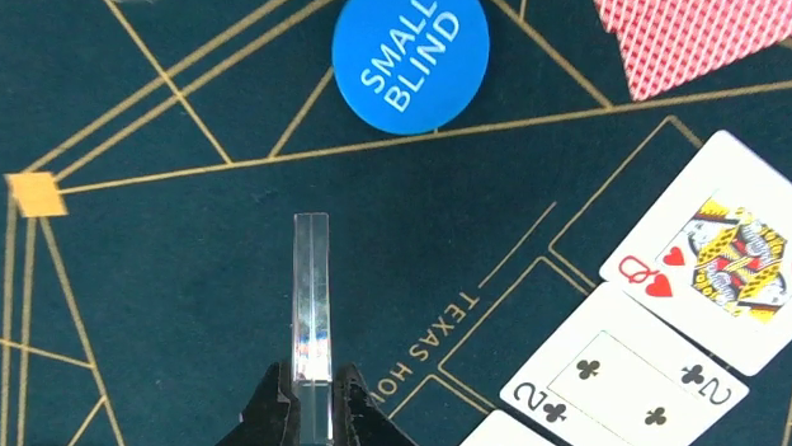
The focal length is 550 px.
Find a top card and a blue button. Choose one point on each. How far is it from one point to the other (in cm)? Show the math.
Top card: at (732, 259), depth ~ 20.7 cm
Blue button: at (411, 45), depth ~ 17.3 cm
Gap across the image ~ 14.4 cm
Depth gap = 20.7 - 17.3 = 3.4 cm
Distance = sqrt(gap across the image**2 + depth gap**2) = sqrt(14.4**2 + 3.4**2) = 14.8 cm
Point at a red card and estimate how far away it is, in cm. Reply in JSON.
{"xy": [684, 37], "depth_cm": 17.7}
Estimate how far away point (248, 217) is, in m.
0.200
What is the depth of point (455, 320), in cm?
21.6
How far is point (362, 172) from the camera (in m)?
0.194
